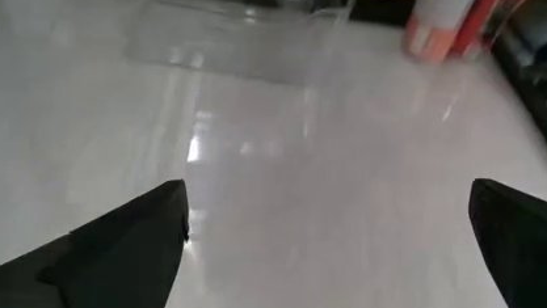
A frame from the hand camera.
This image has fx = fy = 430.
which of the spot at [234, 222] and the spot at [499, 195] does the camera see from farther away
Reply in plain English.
Between the spot at [234, 222] and the spot at [499, 195], the one lying at greater depth is the spot at [234, 222].

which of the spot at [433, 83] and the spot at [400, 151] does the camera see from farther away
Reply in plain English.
Between the spot at [433, 83] and the spot at [400, 151], the one lying at greater depth is the spot at [433, 83].

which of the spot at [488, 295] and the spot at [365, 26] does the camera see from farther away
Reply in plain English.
Between the spot at [488, 295] and the spot at [365, 26], the one lying at greater depth is the spot at [365, 26].

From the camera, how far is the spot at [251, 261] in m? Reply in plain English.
The camera is separated from the spot at [251, 261] by 0.334 m.

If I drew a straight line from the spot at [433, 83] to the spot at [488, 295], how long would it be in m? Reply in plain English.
The actual distance between the spot at [433, 83] and the spot at [488, 295] is close to 0.273 m.

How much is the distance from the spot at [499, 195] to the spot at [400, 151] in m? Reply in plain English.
Taking depth into account, the spot at [499, 195] and the spot at [400, 151] are 0.352 m apart.

